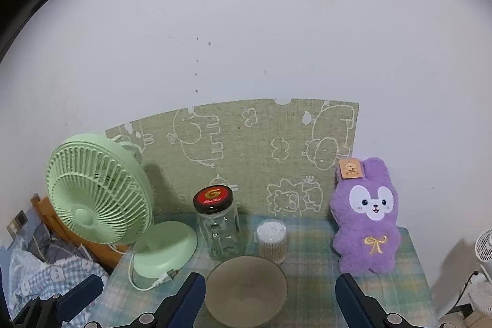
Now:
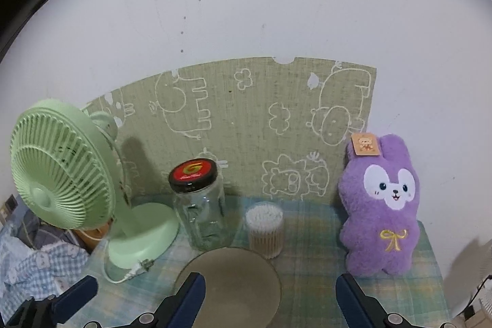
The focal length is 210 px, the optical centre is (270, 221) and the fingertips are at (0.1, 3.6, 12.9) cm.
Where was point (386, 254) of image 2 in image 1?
[370, 256]
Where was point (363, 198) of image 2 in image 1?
[349, 213]
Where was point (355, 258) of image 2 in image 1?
[345, 261]
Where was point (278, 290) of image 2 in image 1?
[286, 287]
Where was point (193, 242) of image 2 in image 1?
[214, 254]
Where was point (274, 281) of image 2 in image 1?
[282, 280]
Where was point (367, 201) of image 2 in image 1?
[353, 215]
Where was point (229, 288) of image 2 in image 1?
[246, 287]
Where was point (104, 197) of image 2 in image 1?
[143, 216]
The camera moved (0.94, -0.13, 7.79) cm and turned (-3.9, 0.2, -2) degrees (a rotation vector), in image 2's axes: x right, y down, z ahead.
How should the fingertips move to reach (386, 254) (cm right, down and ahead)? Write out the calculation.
In image 1: (370, 256)
Lens distortion: too large to triangulate
Depth by eye ~ 26.3 cm
Right of the camera ~ 16.4 cm
Down from the camera ~ 4.7 cm
Offset = (right, down, depth) - fingertips = (16.4, 4.7, 26.3) - (0.1, 3.6, 12.9) = (16.3, 1.1, 13.4) cm
Between the fingers? no
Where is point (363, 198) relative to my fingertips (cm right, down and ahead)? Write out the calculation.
In image 1: (349, 213)
Lens distortion: too large to triangulate
Depth by eye ~ 27.0 cm
Right of the camera ~ 12.9 cm
Down from the camera ~ -3.2 cm
Offset = (right, down, depth) - fingertips = (12.9, -3.2, 27.0) - (0.1, 3.6, 12.9) = (12.8, -6.8, 14.1) cm
Between the fingers? no
